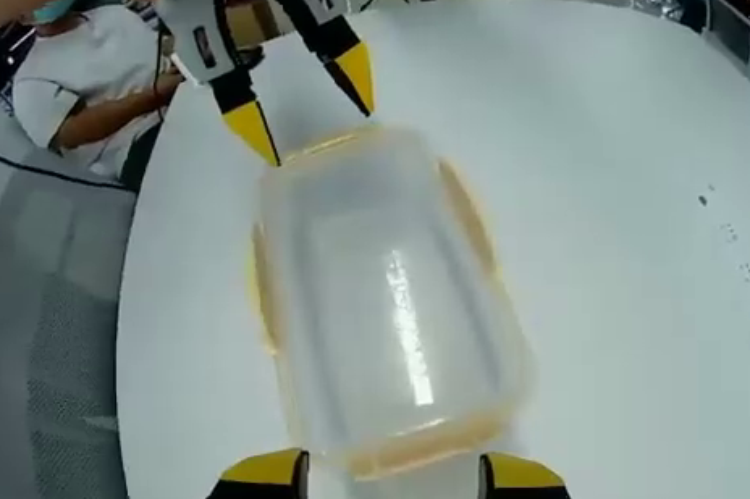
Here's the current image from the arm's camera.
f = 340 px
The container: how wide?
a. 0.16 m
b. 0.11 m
a
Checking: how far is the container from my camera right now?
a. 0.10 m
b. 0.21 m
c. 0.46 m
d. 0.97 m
b
